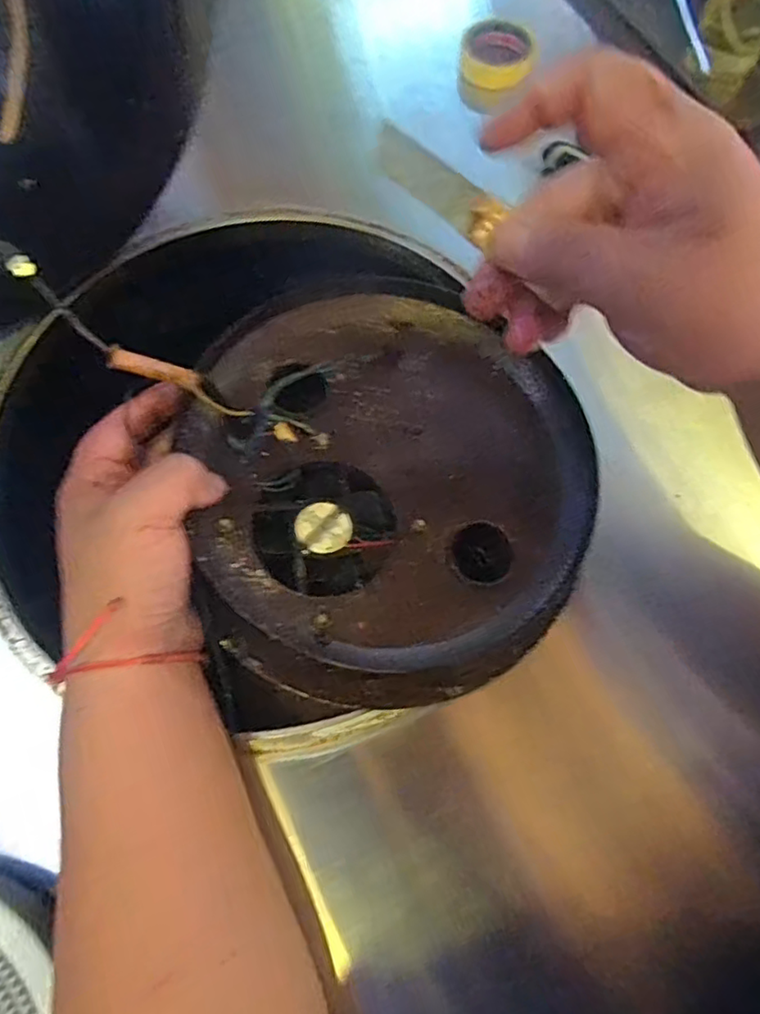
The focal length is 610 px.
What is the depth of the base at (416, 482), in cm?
33.4
